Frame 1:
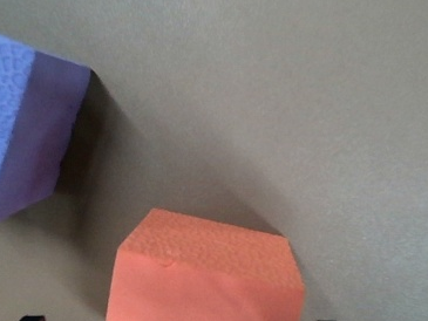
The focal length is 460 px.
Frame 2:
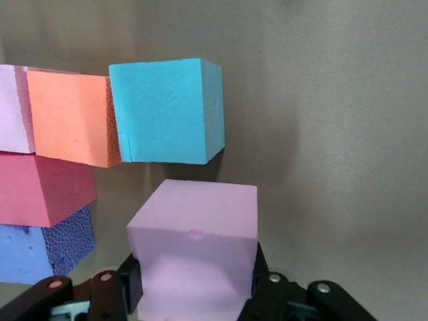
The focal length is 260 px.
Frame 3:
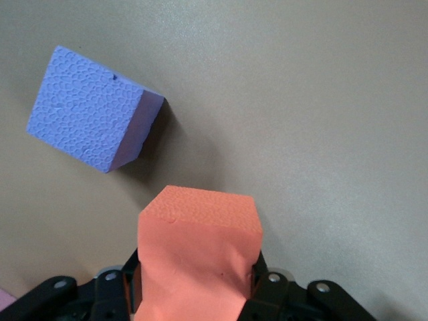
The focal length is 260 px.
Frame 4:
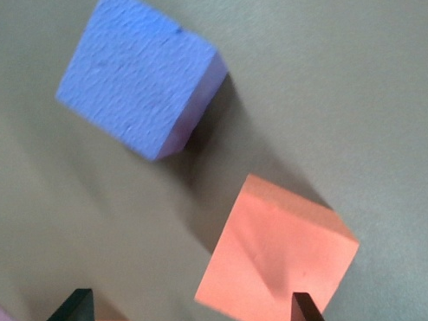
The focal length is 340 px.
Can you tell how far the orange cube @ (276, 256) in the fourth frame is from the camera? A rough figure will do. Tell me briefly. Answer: 0.16 metres from the camera.
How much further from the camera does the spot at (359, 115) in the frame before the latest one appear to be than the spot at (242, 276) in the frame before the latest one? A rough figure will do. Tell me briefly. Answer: Approximately 0.09 metres.
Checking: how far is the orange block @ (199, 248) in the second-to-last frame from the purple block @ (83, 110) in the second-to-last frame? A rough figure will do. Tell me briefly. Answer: Best guess: 0.11 metres.
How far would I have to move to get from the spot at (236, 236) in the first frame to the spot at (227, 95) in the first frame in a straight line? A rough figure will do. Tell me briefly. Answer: Straight line: 0.06 metres.
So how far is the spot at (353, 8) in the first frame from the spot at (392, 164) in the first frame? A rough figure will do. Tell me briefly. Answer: Straight line: 0.07 metres.
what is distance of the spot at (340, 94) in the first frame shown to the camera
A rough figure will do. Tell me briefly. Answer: 0.19 metres from the camera.
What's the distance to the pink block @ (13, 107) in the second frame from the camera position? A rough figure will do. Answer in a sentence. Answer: The camera is 0.18 metres from the pink block @ (13, 107) in the second frame.
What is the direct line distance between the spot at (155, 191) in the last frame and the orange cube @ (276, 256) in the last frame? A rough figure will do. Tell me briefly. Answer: Best guess: 0.10 metres.
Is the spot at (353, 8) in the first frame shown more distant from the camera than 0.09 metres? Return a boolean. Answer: True
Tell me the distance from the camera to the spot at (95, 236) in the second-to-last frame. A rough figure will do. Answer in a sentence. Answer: The camera is 0.24 metres from the spot at (95, 236) in the second-to-last frame.
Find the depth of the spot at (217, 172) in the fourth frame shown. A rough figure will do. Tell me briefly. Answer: 0.22 metres, roughly.
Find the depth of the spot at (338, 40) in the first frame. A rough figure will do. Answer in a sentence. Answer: The depth is 0.19 metres.
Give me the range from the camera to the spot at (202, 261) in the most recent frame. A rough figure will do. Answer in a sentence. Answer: It's 0.22 metres away.
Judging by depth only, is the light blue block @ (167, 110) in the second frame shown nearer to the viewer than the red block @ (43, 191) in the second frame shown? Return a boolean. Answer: True
